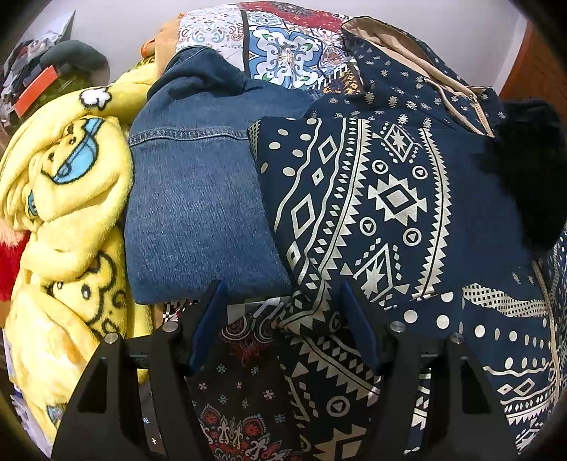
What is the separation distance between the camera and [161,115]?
16.2cm

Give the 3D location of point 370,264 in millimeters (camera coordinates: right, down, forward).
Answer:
(45, 19, 106)

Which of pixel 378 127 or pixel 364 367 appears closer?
pixel 364 367

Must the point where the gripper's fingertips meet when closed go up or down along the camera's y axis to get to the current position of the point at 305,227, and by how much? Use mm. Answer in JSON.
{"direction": "up", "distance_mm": 35}

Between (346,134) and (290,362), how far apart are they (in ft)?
0.512

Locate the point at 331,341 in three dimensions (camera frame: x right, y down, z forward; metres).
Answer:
(0.023, 0.055, 0.095)

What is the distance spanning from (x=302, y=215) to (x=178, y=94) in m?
0.187

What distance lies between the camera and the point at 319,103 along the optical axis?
0.177m

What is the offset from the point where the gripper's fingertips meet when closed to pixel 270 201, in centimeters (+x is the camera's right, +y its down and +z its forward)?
(-0.8, -5.1, 0.2)

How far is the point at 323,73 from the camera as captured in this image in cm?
26.0

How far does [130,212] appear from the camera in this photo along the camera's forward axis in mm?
124

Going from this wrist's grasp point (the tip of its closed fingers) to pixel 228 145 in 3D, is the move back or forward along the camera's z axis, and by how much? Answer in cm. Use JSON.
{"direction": "forward", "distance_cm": 3.8}

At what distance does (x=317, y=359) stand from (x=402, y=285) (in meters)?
0.056

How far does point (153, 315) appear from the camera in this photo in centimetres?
14.5

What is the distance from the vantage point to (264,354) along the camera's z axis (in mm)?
108

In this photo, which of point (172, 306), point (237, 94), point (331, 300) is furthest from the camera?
point (237, 94)

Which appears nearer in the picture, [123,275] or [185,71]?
[123,275]

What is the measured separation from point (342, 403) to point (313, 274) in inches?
2.68

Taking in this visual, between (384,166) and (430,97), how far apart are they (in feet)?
0.485

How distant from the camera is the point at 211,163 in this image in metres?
0.153

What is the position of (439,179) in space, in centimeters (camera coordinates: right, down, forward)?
(10.9, -3.5, 12.1)

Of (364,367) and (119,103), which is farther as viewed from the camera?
(119,103)

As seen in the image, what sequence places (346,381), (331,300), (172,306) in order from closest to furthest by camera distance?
1. (346,381)
2. (331,300)
3. (172,306)

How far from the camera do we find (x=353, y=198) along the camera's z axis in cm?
12.2

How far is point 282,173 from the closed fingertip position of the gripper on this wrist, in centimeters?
7.0

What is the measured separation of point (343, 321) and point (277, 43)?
13.82 inches

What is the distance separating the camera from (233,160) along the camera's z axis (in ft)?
0.520
